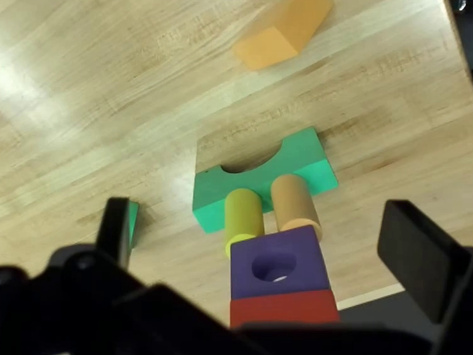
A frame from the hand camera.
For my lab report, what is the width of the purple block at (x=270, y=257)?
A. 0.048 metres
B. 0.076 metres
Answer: B.
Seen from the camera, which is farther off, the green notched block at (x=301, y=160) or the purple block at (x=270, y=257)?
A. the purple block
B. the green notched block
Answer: B.
